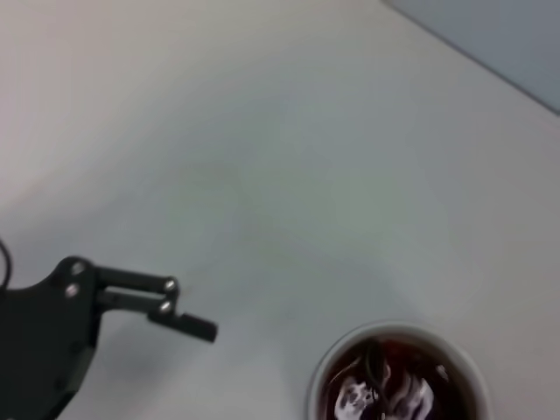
camera range to the point at <173, 134>: 40.6 cm
more distant of the point at <8, 41> / the point at <437, 150>: the point at <8, 41>
the point at <436, 220> camera distance: 35.3 cm
sensor-to-point at <213, 253> distance: 36.3 cm
est. distance the point at <437, 150> to the point at <8, 41>: 37.5 cm
